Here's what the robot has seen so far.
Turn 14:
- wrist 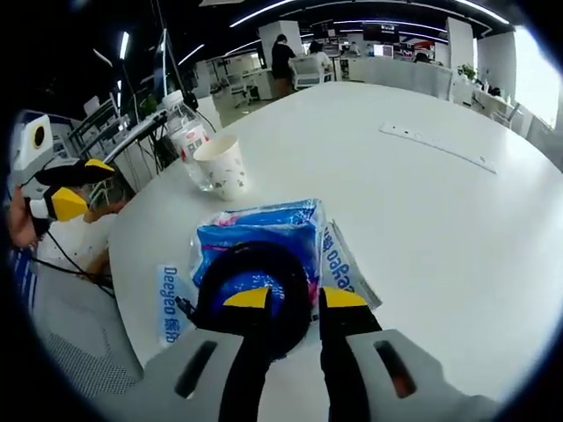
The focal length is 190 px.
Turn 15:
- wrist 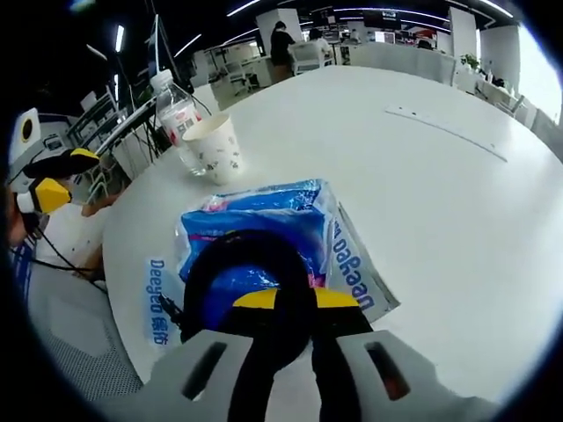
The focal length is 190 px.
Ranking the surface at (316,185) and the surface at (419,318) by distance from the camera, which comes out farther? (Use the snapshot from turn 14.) the surface at (316,185)
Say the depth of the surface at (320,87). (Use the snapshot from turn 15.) about 471 millimetres
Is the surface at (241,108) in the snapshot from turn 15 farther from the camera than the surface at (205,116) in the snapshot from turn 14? nope
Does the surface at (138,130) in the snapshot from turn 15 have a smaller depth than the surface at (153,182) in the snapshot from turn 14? nope
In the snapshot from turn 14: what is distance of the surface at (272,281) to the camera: about 147 millimetres
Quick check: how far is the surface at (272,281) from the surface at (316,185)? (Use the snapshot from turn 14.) about 151 millimetres
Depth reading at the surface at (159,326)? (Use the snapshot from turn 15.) about 110 millimetres
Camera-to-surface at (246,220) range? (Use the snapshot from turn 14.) about 199 millimetres
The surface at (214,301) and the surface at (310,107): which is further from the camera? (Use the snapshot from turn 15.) the surface at (310,107)
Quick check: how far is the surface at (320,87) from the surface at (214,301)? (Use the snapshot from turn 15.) about 574 millimetres
